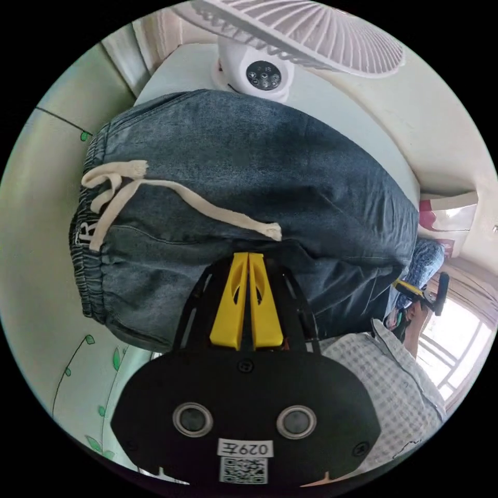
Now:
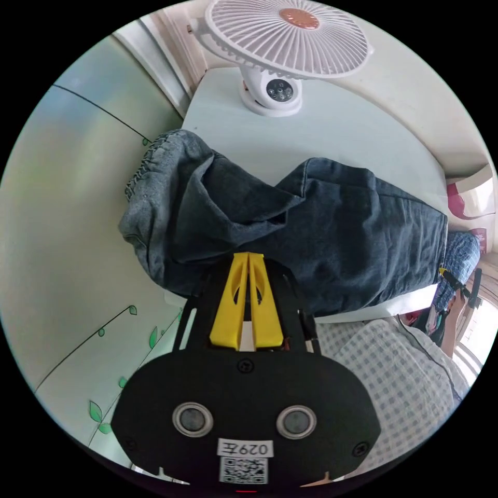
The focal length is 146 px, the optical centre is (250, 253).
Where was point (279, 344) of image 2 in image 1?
on the gripper
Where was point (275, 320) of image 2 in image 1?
on the gripper
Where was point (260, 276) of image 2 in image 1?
on the gripper
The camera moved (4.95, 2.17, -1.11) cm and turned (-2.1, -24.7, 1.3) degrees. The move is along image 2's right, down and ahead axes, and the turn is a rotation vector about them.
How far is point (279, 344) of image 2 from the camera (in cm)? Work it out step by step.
In image 1: it moves with the camera, so can't triangulate
Depth ≈ 6.0 cm
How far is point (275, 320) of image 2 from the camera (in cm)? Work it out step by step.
In image 1: it moves with the camera, so can't triangulate
Depth ≈ 7.0 cm
